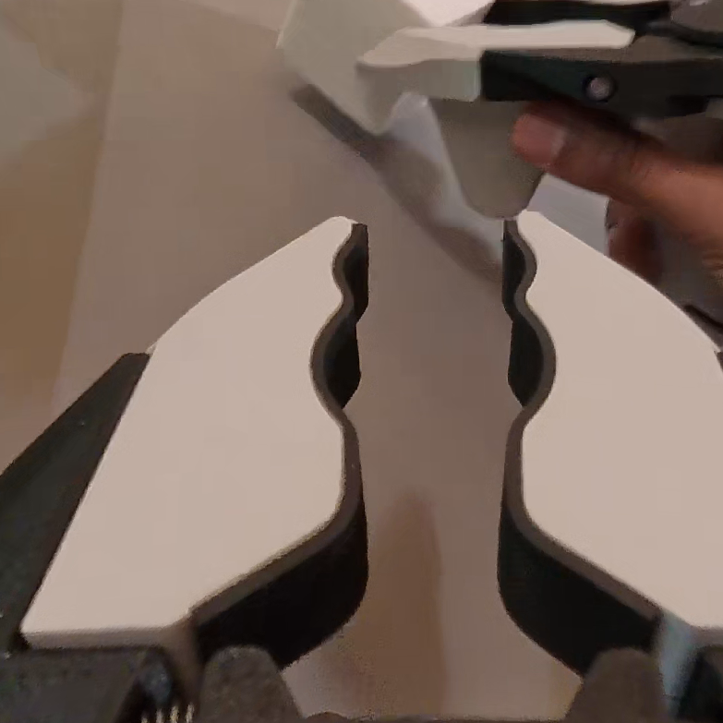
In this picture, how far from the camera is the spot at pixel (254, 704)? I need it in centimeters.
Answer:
I'd say 6.2 centimeters.
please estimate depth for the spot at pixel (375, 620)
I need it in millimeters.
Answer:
Estimated at 183 millimeters.
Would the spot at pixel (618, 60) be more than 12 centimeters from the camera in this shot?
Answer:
yes
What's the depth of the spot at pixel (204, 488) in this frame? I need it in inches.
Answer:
I'd say 3.1 inches.
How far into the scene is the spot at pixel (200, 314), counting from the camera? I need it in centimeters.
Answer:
The camera is 10.3 centimeters from the spot at pixel (200, 314).
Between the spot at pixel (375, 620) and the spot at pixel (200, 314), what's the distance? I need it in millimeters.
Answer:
Roughly 107 millimeters in a straight line.
